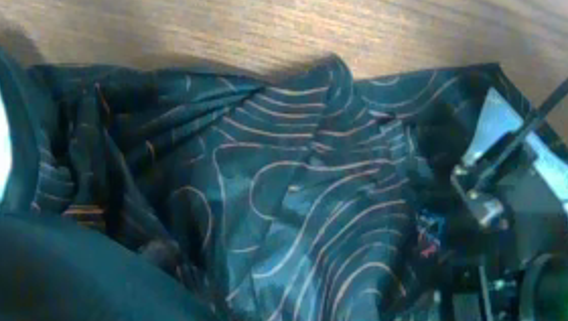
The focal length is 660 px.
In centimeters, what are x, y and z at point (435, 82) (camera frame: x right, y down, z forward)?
(11.1, -5.8, 54.3)

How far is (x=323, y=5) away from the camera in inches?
20.98

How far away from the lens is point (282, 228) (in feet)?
1.527

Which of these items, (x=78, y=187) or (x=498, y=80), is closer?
(x=78, y=187)

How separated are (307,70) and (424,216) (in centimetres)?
13.8

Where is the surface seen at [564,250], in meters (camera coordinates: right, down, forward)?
(0.150, 0.051, 0.396)

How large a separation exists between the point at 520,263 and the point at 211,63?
0.800ft

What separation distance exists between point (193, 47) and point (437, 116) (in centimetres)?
19.3

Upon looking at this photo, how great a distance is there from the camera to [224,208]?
1.479 ft

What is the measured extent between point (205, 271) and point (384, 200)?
140 millimetres

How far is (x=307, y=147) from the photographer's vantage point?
48.5 cm

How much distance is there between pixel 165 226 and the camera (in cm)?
43.4

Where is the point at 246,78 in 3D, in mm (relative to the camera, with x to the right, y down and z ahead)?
(-30, -60, 492)

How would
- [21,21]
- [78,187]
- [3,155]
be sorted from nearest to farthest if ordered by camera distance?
[3,155] → [78,187] → [21,21]

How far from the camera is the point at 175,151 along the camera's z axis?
18.01 inches

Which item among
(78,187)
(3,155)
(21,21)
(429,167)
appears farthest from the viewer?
(429,167)

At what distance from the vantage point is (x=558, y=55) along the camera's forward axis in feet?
1.932

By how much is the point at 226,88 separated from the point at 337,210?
117mm

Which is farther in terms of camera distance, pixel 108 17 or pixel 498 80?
pixel 498 80

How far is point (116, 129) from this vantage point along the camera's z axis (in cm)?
44.2

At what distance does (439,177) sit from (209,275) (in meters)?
0.192

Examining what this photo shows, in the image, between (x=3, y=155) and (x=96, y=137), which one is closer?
(x=3, y=155)

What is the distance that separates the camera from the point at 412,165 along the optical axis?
20.31 inches
